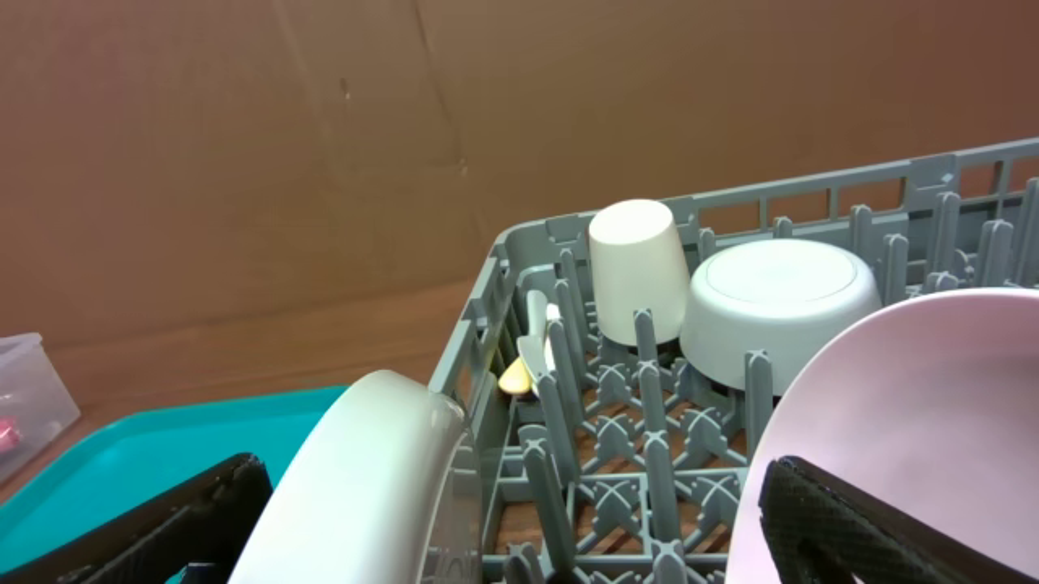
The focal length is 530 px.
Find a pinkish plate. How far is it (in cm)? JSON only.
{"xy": [906, 412], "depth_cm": 14.3}
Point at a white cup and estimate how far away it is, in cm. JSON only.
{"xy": [640, 268], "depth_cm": 33.9}
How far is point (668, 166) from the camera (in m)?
0.572
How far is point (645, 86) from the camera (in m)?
0.540
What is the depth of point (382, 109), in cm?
57.7
